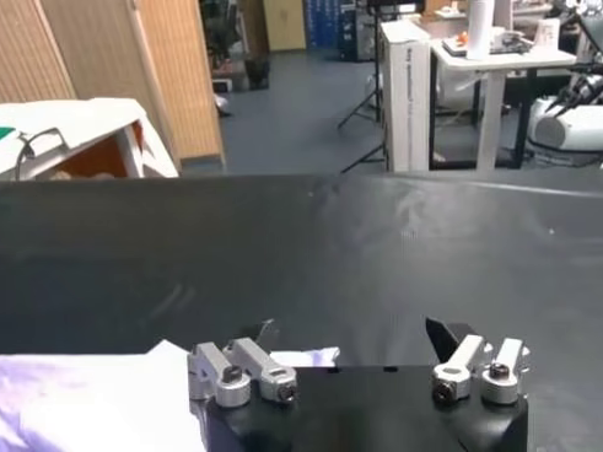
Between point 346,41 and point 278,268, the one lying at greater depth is point 346,41.
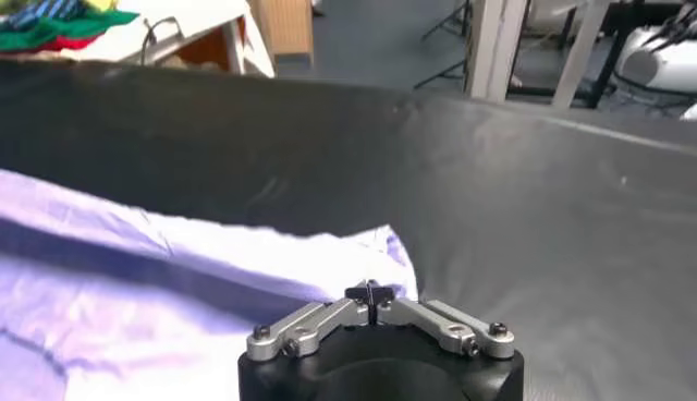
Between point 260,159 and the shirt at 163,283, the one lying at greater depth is point 260,159.
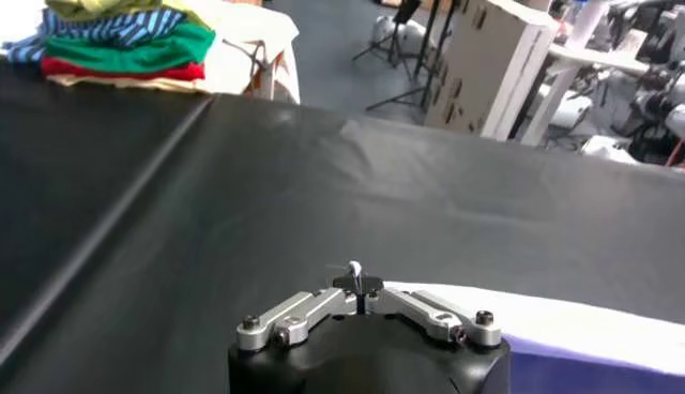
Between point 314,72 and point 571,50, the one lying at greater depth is point 314,72.
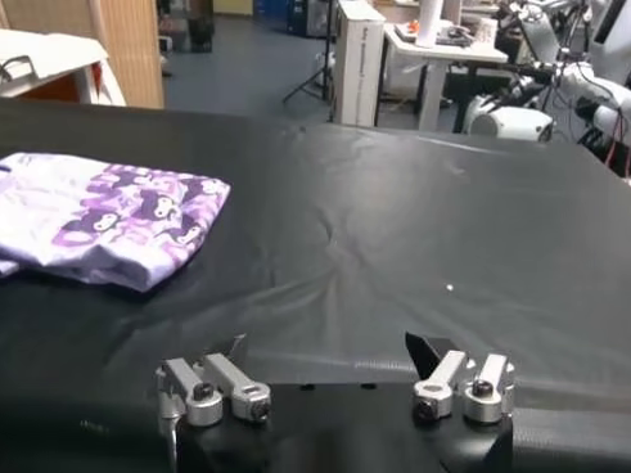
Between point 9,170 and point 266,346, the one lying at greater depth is point 9,170.
